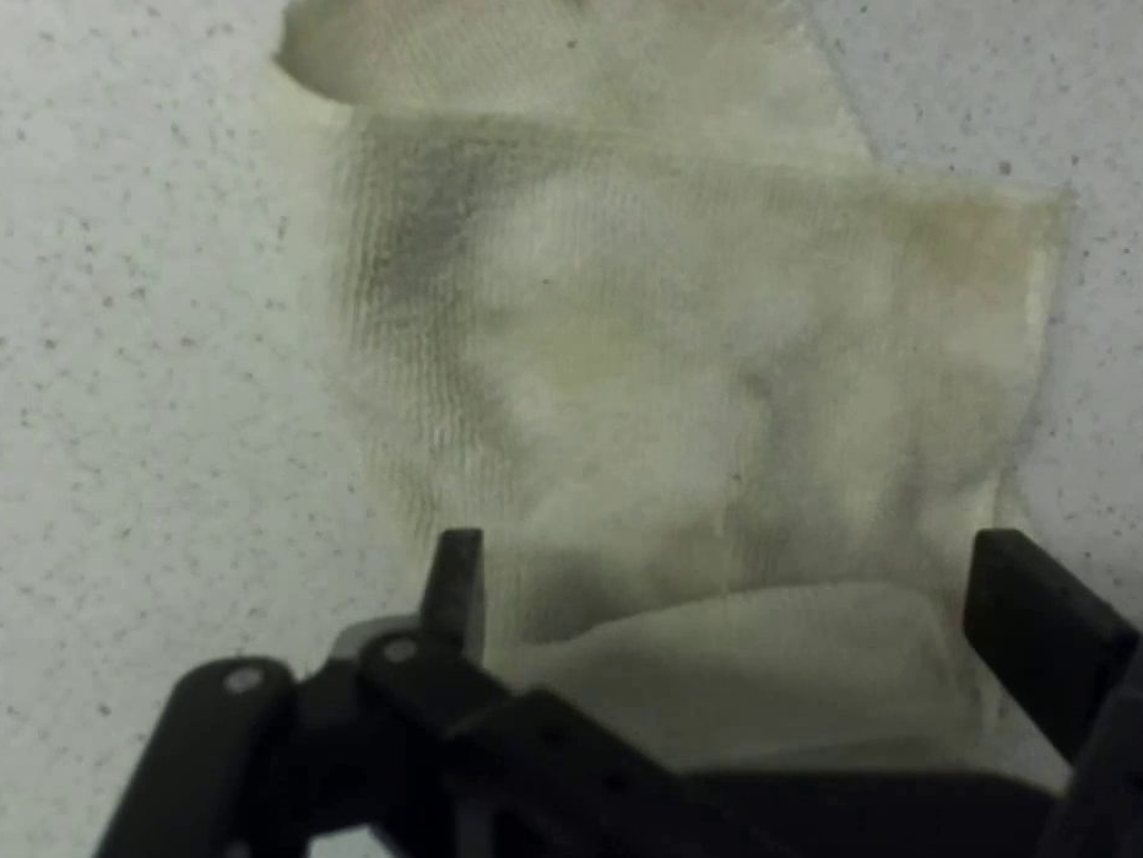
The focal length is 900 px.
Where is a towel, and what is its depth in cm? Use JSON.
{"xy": [692, 356], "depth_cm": 18.7}
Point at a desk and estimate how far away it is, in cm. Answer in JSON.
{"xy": [30, 370], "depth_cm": 18.5}
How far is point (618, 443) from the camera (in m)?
0.187
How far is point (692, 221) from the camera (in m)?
0.185
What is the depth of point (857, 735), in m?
0.199
